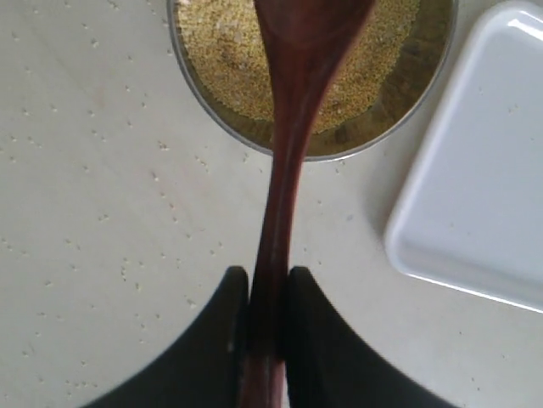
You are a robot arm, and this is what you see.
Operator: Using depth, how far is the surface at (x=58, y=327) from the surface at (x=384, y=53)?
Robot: 10.6 in
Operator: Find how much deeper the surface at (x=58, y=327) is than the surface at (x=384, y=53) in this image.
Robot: 2.0 in
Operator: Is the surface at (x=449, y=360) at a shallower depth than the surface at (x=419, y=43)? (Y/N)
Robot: N
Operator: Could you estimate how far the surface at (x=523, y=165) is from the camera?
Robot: 12.1 in
